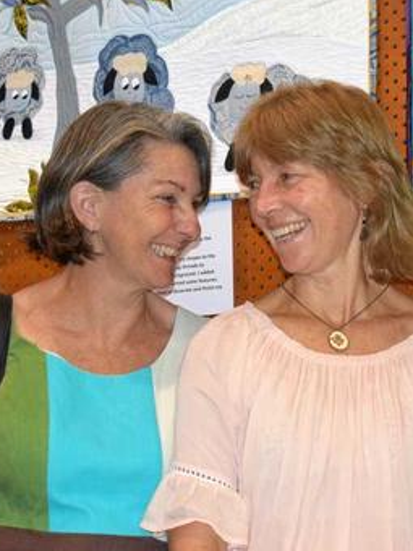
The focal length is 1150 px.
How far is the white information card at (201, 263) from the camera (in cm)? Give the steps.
Endpoints: (213, 198), (212, 315)
Physical size ≈ 30.6 cm
Apparent size = √((213 - 212)² + (315 - 198)²) = 117 px
Depth = focal length × physical size / apparent size = 1150 × 30.6 / 117 = 300.8 cm
